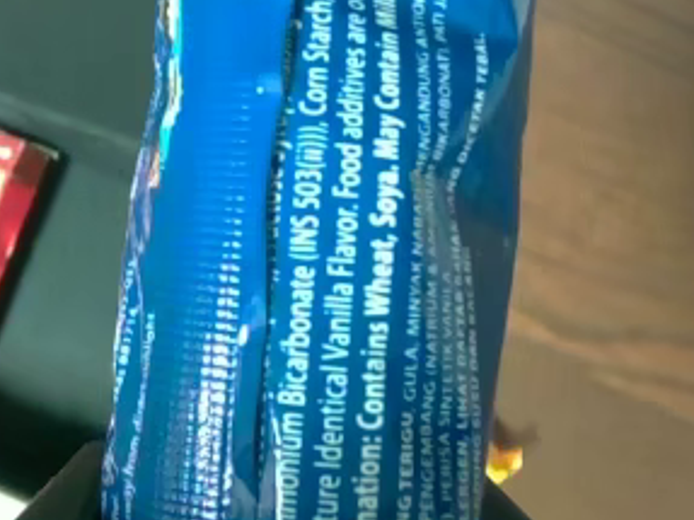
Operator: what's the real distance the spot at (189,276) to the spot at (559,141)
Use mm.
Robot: The distance is about 439 mm.
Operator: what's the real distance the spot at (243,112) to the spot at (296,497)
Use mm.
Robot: The distance is about 34 mm.
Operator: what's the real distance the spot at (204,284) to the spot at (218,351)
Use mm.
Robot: The distance is about 6 mm.
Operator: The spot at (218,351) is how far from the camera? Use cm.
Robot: Estimated at 6.9 cm.
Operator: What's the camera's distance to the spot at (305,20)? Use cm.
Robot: Estimated at 7.3 cm.
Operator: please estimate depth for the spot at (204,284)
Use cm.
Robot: I'd say 7.0 cm.
